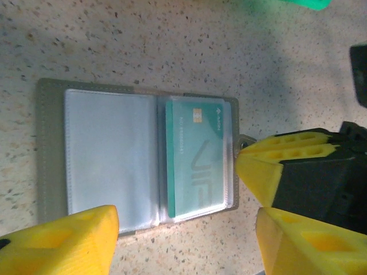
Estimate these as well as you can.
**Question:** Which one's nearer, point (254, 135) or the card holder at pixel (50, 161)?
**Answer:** That would be the card holder at pixel (50, 161).

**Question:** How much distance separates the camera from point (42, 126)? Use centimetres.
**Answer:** It's 13.2 centimetres away.

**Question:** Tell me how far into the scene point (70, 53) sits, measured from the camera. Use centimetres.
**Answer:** 14.2 centimetres, roughly.

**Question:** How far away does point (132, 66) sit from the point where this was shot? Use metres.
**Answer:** Maybe 0.163 metres.

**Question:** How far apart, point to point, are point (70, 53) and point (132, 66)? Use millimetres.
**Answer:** Approximately 41 millimetres.

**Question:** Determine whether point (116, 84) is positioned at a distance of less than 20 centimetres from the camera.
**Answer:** yes

